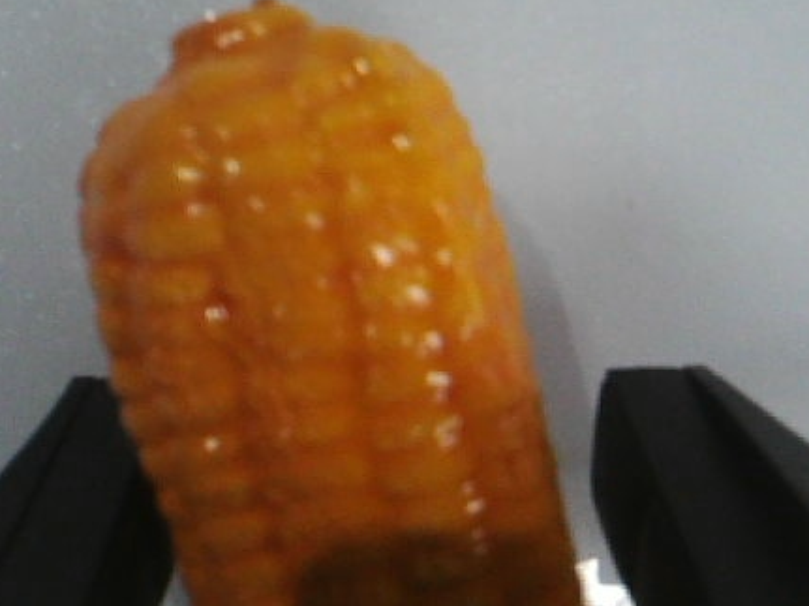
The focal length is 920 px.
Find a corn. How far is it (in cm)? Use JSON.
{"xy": [305, 276], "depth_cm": 8.0}
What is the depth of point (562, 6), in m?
0.120
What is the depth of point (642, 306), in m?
0.122
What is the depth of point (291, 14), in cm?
8.9
